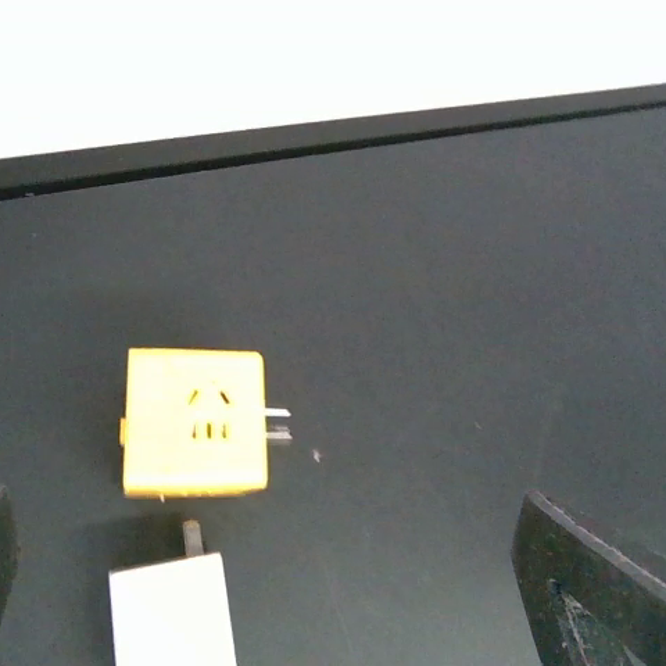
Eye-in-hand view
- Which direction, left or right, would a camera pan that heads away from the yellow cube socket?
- right
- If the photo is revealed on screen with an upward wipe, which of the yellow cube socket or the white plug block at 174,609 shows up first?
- the white plug block
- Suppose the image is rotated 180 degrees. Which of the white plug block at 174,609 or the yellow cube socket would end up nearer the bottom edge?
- the yellow cube socket
